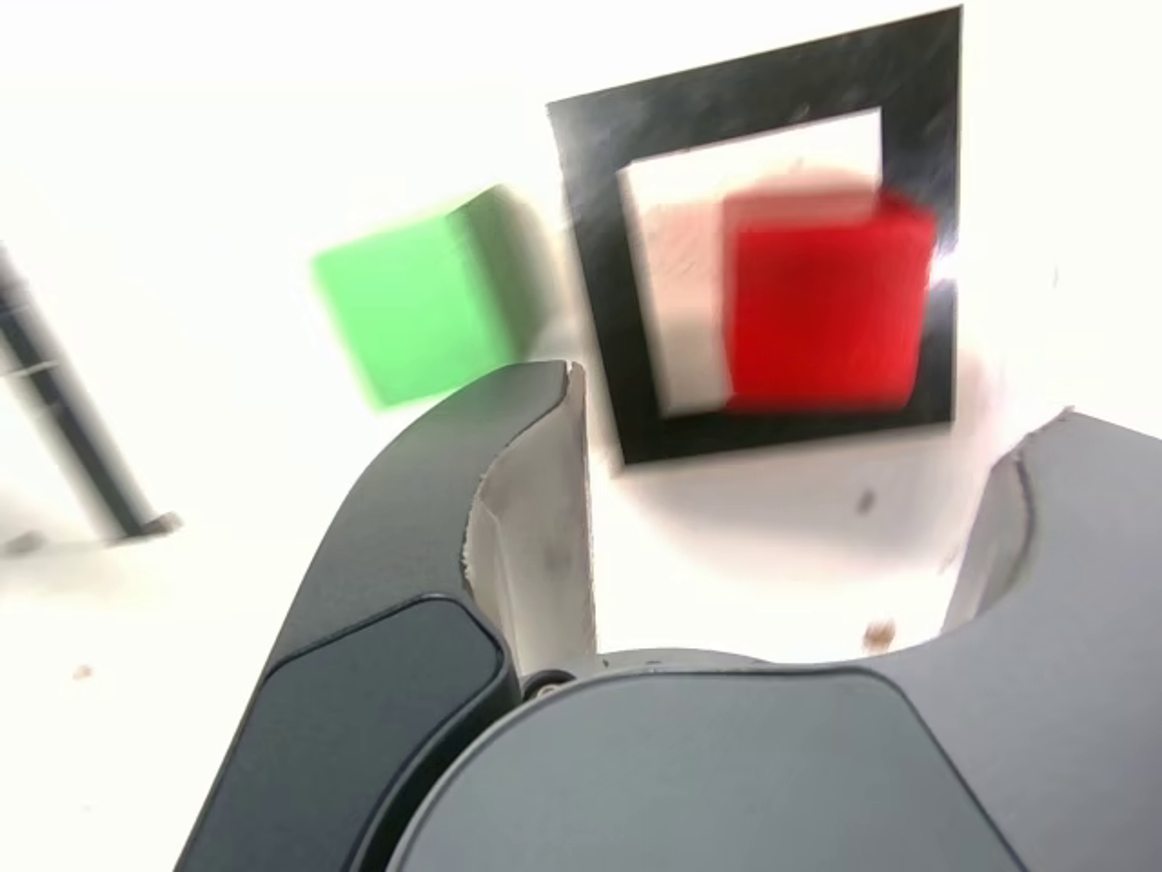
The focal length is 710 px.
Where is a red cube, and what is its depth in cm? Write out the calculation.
Position in the image: (825, 271)
Opposite edges: (725, 302), (925, 299)
Apparent span = √((925 - 725)² + (302 - 299)²) = 200 px
Physical span ≈ 4.2 cm
Distance = focal length × physical span / apparent span = 710 × 4.2 / 200 = 14.9 cm
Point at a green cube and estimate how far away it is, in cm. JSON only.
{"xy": [433, 300], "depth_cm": 16.1}
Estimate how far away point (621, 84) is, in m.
0.172
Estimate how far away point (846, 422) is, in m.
0.206
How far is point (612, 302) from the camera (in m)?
0.198
